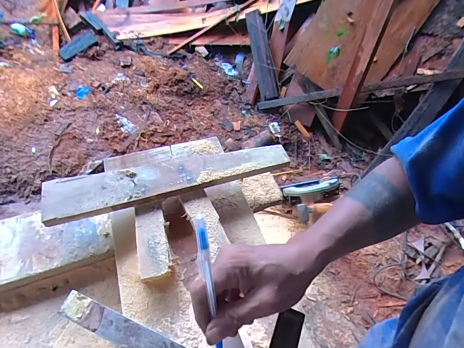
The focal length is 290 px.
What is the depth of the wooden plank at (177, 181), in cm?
47.7
